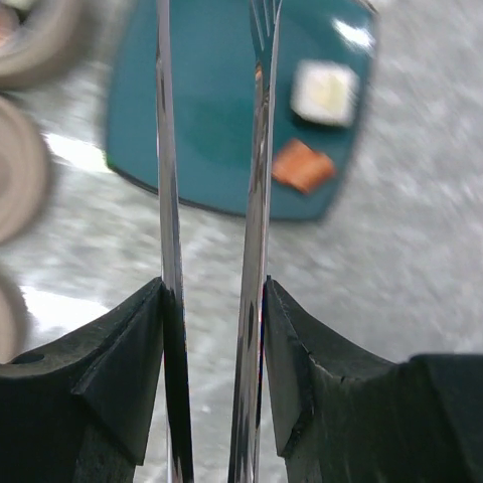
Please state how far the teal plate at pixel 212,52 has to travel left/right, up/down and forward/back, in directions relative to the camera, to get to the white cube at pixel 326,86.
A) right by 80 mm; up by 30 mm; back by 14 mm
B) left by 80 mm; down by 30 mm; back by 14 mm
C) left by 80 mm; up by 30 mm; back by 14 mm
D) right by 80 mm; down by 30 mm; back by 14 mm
D
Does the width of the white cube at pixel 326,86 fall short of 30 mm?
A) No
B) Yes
A
